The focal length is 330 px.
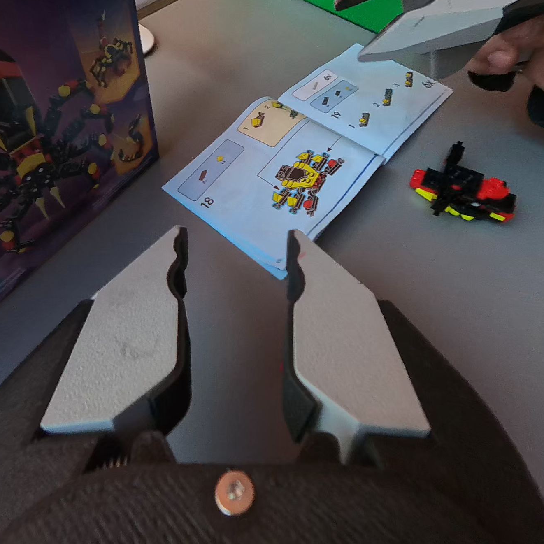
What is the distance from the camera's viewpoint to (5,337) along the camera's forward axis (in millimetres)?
158

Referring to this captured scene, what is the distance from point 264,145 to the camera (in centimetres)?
22.7

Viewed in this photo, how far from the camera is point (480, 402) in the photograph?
0.072 metres

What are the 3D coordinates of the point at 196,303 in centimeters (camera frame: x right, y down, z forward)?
(-4.4, 1.7, 18.4)

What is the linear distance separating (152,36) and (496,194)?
1.011 ft

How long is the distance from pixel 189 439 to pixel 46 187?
0.139 meters

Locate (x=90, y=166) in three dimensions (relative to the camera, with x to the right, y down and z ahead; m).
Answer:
(-0.099, -0.058, 0.169)

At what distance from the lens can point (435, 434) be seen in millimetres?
66

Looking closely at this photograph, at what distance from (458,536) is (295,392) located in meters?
0.033

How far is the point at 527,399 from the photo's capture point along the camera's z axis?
0.625 feet

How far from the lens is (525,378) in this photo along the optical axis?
0.196 metres

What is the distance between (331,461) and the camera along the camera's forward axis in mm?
59

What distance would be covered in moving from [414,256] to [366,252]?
31mm

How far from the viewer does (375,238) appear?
0.738 ft

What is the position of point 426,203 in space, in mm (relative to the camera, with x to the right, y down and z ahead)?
(108, -49, 246)

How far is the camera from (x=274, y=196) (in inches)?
8.42
